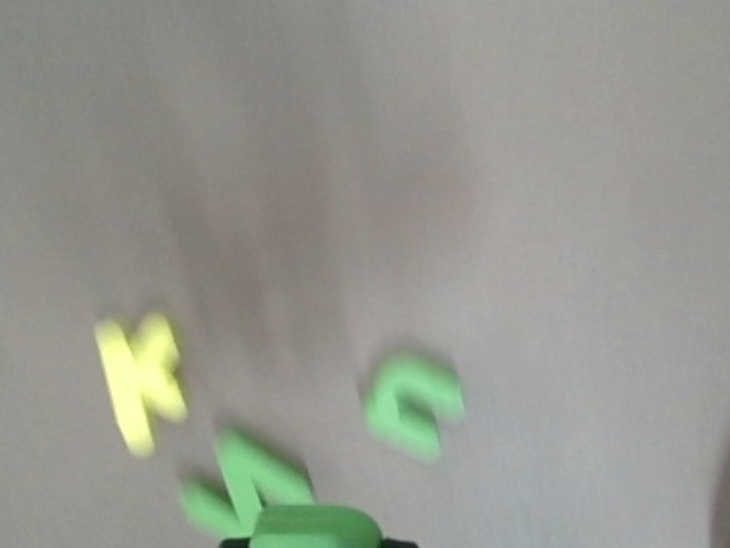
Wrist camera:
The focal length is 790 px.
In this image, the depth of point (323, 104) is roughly 22 centimetres.
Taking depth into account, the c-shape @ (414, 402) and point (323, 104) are 9 centimetres apart.
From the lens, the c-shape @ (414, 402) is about 23 centimetres away.
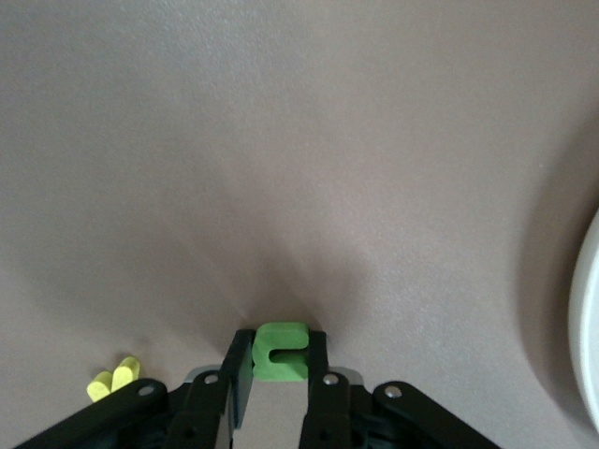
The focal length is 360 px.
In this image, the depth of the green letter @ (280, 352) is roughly 15 centimetres.
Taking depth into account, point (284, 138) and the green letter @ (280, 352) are 9 centimetres apart.
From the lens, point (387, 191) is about 15 centimetres away.
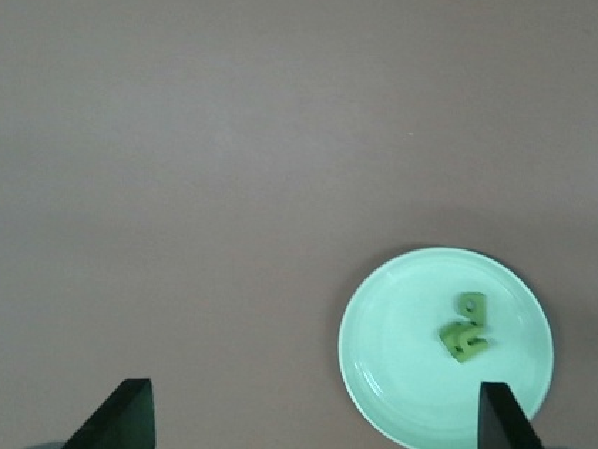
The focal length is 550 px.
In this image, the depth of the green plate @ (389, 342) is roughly 55 centimetres.
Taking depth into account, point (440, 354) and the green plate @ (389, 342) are 5 centimetres apart.
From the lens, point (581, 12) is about 49 centimetres away.
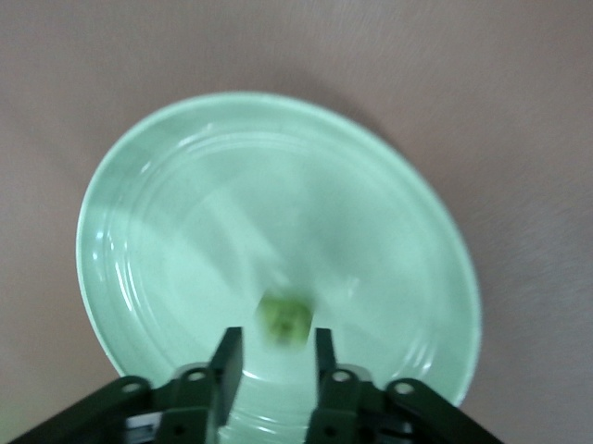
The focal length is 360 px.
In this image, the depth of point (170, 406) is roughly 10 centimetres.
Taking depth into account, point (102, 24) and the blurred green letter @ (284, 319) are 17 centimetres apart.
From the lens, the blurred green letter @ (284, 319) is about 18 centimetres away.
